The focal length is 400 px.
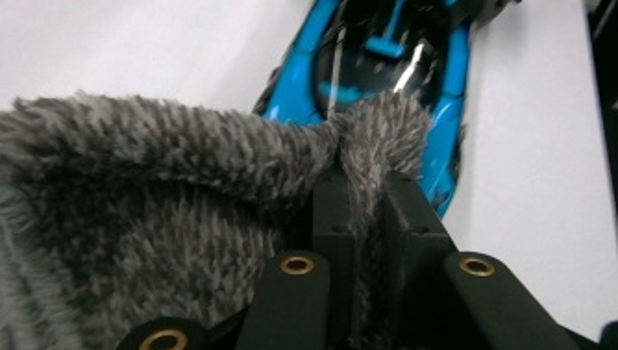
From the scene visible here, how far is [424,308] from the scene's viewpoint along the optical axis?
0.076m

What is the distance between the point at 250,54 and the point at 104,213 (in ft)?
0.323

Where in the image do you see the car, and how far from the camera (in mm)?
[396,36], 148 mm

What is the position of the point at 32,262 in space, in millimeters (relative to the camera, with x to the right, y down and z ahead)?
(-61, 19, 91)

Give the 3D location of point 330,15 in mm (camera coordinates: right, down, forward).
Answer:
(8, -59, 149)

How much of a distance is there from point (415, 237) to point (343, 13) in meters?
0.105

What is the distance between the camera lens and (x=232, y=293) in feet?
0.310

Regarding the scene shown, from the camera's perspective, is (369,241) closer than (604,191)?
Yes

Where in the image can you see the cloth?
(137, 202)

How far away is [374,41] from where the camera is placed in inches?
5.75

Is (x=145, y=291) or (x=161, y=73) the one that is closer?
(x=145, y=291)

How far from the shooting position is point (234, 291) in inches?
3.73

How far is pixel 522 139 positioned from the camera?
0.159m

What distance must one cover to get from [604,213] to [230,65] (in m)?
0.156

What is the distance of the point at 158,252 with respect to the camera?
9.6 centimetres

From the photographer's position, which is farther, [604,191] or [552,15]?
[552,15]

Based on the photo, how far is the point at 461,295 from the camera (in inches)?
2.42

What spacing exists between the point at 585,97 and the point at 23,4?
24.8 cm

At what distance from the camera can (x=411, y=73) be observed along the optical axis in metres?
0.142
